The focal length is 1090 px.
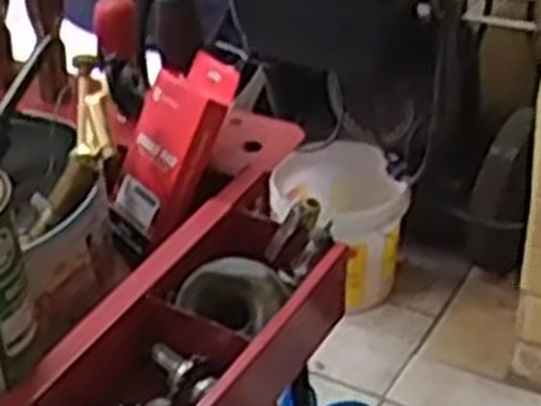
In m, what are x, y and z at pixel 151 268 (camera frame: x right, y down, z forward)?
(-0.071, 0.040, 0.650)

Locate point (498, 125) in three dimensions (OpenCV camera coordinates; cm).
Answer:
(34.6, -11.8, 174.8)

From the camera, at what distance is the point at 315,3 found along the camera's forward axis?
5.007 feet

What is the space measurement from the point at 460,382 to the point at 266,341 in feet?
3.54

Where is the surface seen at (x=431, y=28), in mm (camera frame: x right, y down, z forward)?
(212, -233, 1513)

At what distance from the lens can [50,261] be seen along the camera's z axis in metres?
0.65

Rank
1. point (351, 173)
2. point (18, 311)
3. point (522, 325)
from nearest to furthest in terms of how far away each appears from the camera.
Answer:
point (18, 311) < point (522, 325) < point (351, 173)

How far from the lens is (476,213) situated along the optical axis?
171.2 cm

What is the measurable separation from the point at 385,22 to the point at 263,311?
90.8 centimetres

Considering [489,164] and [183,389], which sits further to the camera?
[489,164]

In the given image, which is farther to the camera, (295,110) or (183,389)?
(295,110)

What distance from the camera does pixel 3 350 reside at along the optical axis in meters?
0.56

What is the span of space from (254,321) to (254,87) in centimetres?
124.6

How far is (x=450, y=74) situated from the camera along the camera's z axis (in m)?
1.57

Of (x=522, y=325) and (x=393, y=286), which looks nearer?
(x=522, y=325)

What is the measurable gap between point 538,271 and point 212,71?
887 millimetres

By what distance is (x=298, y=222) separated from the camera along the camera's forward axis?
2.257 ft

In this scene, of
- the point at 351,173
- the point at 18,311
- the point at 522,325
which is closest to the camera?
the point at 18,311

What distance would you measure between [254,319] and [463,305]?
118.3cm

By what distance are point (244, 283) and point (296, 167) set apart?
120.0 centimetres

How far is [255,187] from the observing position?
755 millimetres

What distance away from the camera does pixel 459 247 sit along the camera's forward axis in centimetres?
181.1

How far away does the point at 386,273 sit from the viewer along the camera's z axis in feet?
5.74
